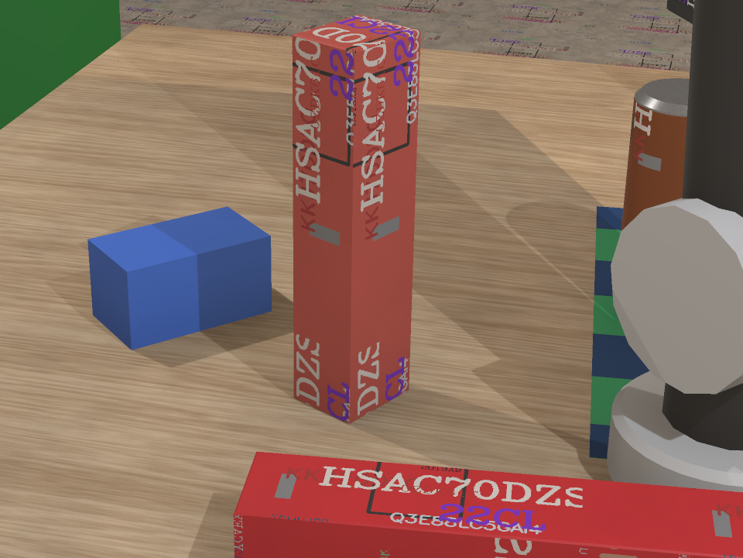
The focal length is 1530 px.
I want to know how far the block seen at (179, 277) is from the camera. In mm, please. Just the number.

823

Tell me the distance from the camera to the box seen at (354, 212). In mm, please. Just the number.

708

Using depth, how far is the box seen at (354, 212) from the block seen at (179, 277) in mm? Just the number.

152

Camera-wise, the surface at (460, 351) or the surface at (467, 549), which is closer?

surface at (467, 549)

